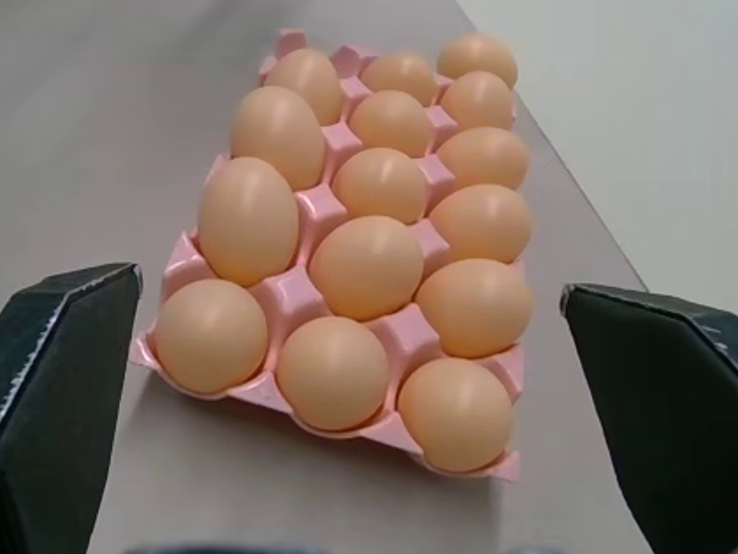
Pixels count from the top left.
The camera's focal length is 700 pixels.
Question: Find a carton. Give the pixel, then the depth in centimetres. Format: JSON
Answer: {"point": [292, 301], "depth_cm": 24.9}

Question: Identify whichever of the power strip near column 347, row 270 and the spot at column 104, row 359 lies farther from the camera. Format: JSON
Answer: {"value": null}

